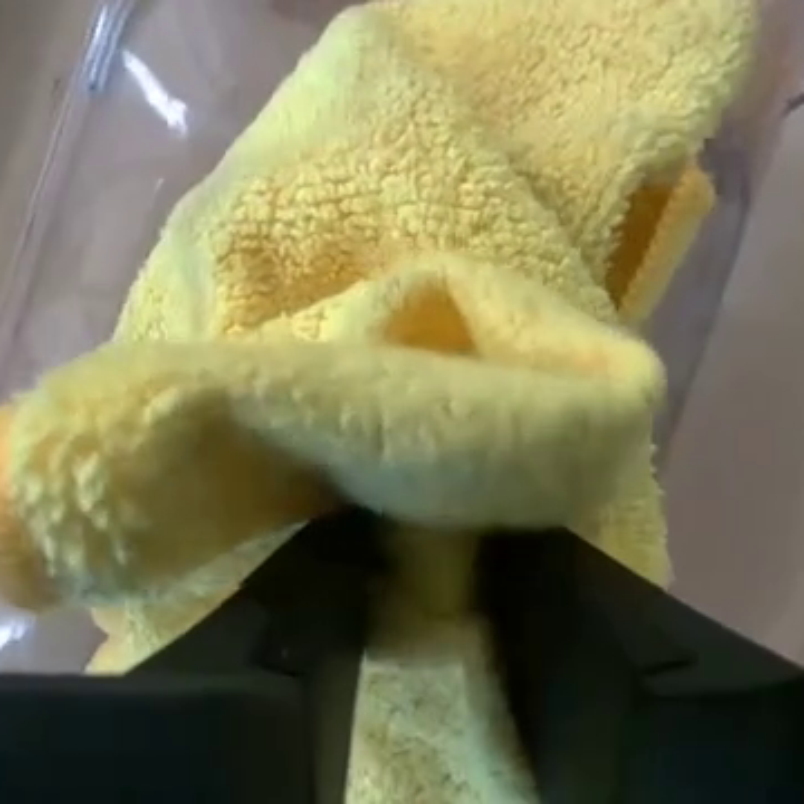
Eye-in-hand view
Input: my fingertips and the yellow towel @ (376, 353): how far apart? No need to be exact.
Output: 4 cm
